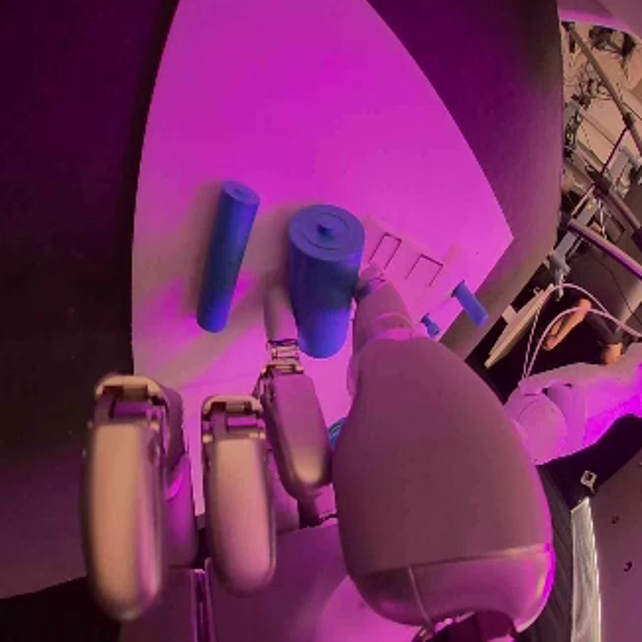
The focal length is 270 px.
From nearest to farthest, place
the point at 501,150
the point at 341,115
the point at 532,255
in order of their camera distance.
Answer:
the point at 341,115, the point at 501,150, the point at 532,255

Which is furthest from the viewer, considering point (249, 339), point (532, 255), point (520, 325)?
point (520, 325)

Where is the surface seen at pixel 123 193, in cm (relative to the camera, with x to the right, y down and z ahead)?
(-6.5, -3.6, 7.3)

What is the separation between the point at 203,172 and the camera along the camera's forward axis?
3.25 inches

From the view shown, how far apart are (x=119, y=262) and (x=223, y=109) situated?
5.7 centimetres

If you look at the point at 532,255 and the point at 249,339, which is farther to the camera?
the point at 532,255

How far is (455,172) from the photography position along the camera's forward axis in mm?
156

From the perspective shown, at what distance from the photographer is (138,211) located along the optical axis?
0.076 m

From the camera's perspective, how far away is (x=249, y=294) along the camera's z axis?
126 mm

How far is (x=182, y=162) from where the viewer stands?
0.076 metres

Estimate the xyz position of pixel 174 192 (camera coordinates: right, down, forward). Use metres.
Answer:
(-0.049, -0.036, 0.080)

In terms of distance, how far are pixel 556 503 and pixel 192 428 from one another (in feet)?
9.158

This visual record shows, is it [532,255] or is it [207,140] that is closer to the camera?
[207,140]

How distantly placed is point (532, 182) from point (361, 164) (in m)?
0.256

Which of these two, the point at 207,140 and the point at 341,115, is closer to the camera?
the point at 207,140

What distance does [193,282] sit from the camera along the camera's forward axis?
0.344ft

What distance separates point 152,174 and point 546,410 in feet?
1.442

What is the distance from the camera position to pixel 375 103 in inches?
3.97

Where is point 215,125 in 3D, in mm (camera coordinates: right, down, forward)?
(-34, -51, 76)

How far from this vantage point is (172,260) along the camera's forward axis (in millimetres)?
94

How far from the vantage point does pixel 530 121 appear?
0.161m

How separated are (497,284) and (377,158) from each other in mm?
385

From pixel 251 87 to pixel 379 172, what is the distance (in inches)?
2.81
